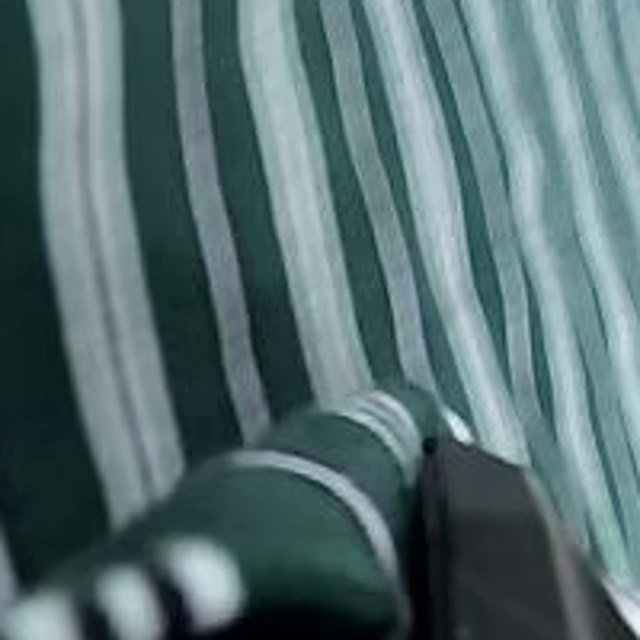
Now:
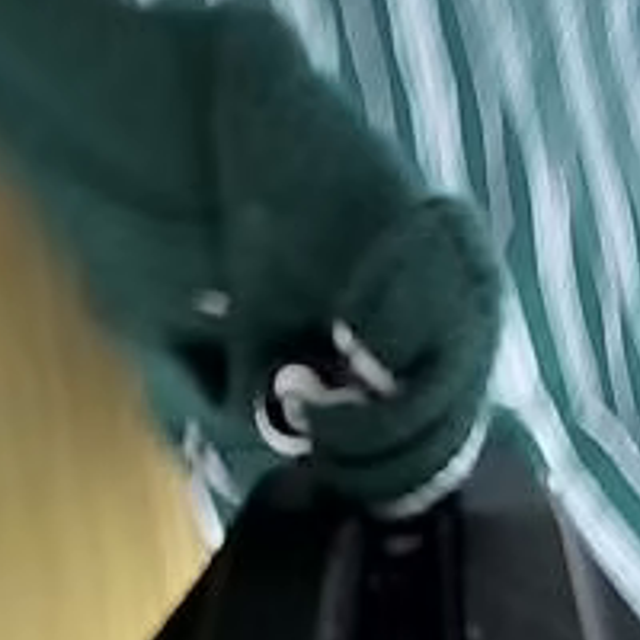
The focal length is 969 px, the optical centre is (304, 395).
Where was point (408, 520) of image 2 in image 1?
moved
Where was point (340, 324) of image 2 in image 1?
moved
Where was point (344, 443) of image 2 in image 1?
moved
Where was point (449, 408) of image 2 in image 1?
moved
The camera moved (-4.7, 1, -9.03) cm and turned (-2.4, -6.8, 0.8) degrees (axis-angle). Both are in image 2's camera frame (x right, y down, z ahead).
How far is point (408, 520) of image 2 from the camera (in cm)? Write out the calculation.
In image 1: it moved, so can't triangulate
Depth by eye: about 7.6 cm
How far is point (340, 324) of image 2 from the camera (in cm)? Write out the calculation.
In image 1: it moved, so can't triangulate
Depth by eye: about 8.0 cm
